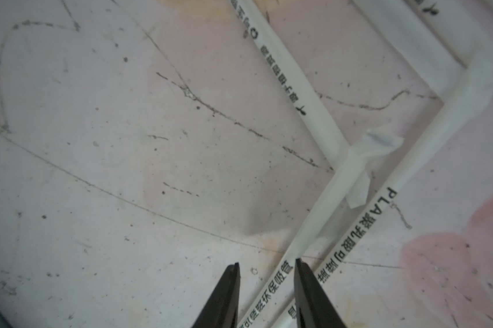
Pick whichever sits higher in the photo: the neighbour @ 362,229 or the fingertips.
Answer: the neighbour @ 362,229
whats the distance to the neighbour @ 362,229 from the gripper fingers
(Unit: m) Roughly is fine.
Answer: 0.06 metres
